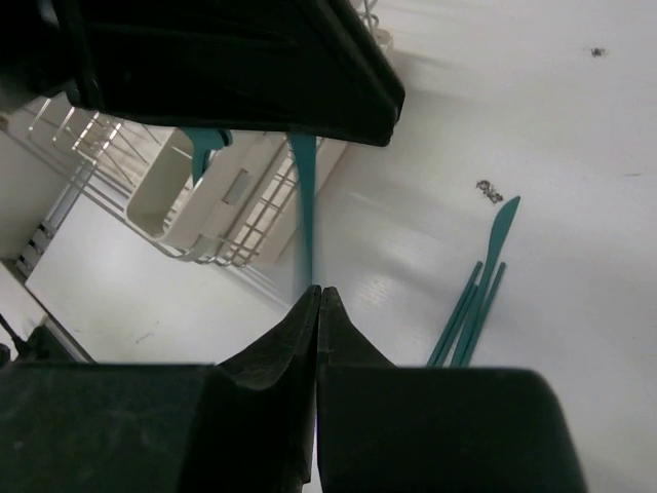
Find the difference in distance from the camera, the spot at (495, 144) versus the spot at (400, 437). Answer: Behind the spot at (400, 437), at a greater camera distance, sits the spot at (495, 144), by 36.3 centimeters.
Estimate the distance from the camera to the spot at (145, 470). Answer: From where the picture was taken, the spot at (145, 470) is about 2.8 centimeters away.
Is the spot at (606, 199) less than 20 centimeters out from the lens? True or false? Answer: False
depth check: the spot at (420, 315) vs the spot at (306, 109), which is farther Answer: Comparing the spot at (420, 315) with the spot at (306, 109), the object at greater depth is the spot at (420, 315).
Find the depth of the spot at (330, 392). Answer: The spot at (330, 392) has a depth from the camera of 3.2 centimeters.
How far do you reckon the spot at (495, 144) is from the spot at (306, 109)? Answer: In the real scene, the spot at (495, 144) and the spot at (306, 109) are separated by 32.6 centimeters, point to point.
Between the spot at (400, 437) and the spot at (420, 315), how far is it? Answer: The distance separating the spot at (420, 315) and the spot at (400, 437) is roughly 35.3 centimeters.
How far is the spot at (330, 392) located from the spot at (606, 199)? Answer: The spot at (606, 199) lies at a distance from the spot at (330, 392) of about 38.9 centimeters.
